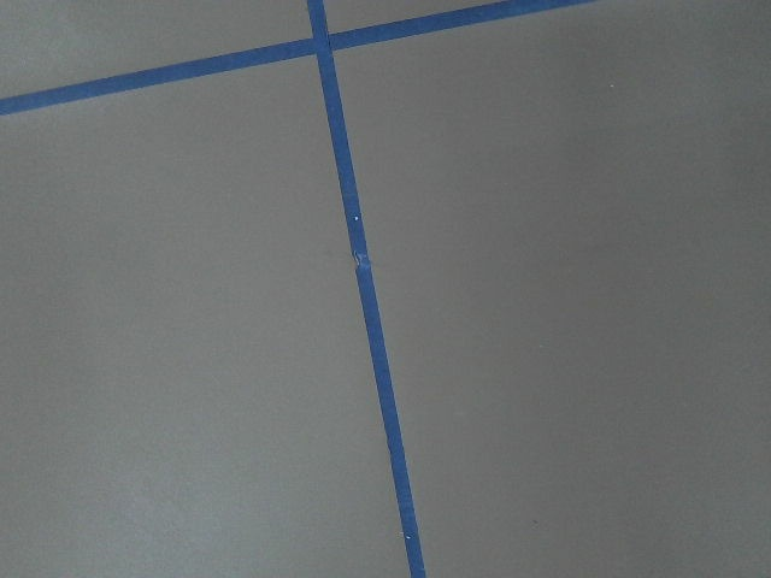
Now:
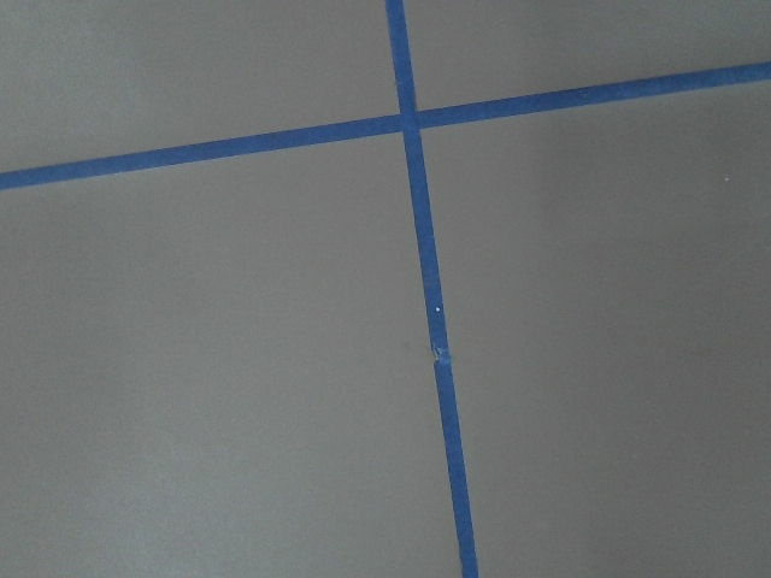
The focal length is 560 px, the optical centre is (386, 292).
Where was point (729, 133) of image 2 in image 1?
[613, 43]
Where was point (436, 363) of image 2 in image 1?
[358, 268]
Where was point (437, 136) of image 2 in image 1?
[348, 57]
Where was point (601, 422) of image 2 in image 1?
[510, 316]
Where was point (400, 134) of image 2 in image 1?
[314, 56]
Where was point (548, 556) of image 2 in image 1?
[468, 443]
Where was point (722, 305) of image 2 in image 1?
[614, 203]
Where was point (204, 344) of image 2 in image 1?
[144, 260]
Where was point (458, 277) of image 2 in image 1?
[373, 188]
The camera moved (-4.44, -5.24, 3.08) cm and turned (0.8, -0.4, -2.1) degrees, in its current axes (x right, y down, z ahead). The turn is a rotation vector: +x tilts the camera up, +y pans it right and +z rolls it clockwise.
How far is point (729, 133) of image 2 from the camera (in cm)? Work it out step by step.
Same point in image 1: (613, 43)
Lens distortion: small
With the camera's turn undone = (613, 43) rotated by (-0.8, 0.4, 2.1) degrees = (625, 60)
Disparity in x = 625 − 729 = -104 px
Pixels from centre = 625 − 386 = 239 px
Depth = (focal length × move right − pixels from centre × move ahead) / disparity = (560 × (-4.44) − 239 × 3.08) / (-104) = (-2486.4 − 736.12) / (-104) = -3222.52 / (-104) = 31.0 cm
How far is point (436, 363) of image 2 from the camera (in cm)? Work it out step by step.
Same point in image 1: (358, 268)
Lens distortion: small
With the camera's turn undone = (358, 268) rotated by (-0.8, 0.4, 2.1) degrees = (363, 275)
Disparity in y = 275 − 363 = -88 px
Pixels from centre = 275 − 292 = -17 px
Depth = (focal length × move down − pixels from centre × move ahead) / disparity = (560 × (-5.24) − (-17) × 3.08) / (-88) = (-2934.4 − (-52.36)) / (-88) = -2882.04 / (-88) = 32.8 cm
